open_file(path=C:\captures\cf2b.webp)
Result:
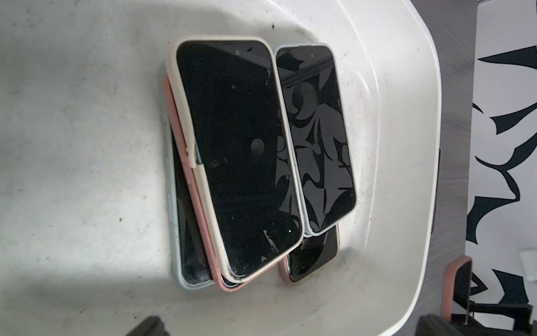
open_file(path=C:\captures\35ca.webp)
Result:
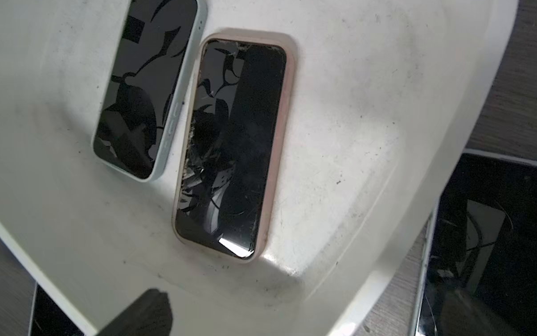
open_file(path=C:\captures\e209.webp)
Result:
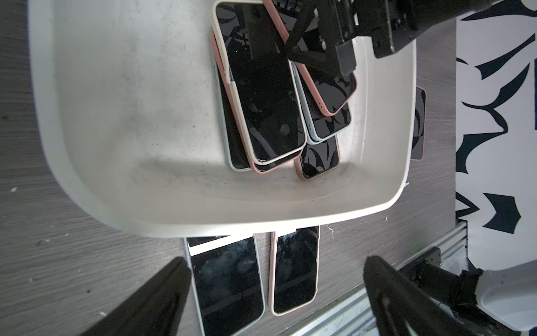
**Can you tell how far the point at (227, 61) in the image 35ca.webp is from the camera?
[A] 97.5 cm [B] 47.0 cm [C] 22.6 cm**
C

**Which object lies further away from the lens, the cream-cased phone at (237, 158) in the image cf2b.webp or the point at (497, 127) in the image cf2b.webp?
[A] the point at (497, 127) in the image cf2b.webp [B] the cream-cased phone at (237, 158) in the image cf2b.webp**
A

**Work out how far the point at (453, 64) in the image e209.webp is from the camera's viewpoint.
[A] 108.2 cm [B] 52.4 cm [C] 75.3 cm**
B

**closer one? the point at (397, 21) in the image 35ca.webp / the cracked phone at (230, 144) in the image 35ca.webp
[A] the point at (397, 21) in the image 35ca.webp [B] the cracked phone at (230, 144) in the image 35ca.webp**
A

